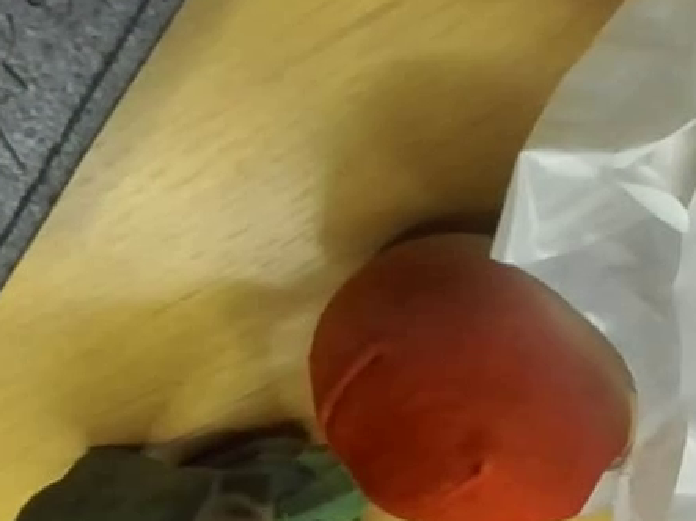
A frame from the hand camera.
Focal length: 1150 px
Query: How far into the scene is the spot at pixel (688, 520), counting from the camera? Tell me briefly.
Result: Roughly 25.2 centimetres from the viewpoint.
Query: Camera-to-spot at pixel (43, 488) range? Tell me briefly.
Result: Looks like 36.5 centimetres.
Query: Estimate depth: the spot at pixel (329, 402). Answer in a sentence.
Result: The depth is 29.0 centimetres.
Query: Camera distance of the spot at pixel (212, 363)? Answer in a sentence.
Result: It's 35.4 centimetres away.
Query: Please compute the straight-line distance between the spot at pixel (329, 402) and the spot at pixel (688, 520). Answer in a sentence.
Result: I get 9.2 centimetres.
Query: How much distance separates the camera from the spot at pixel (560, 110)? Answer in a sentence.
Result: It's 24.4 centimetres away.
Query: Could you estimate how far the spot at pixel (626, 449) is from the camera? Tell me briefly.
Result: Estimated at 27.3 centimetres.
